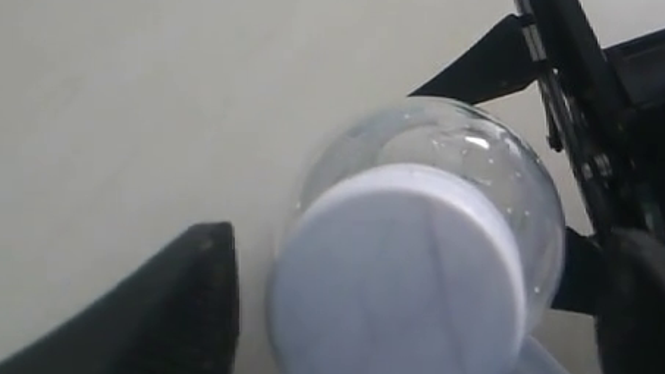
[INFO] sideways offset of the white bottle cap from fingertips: Left: 5 mm
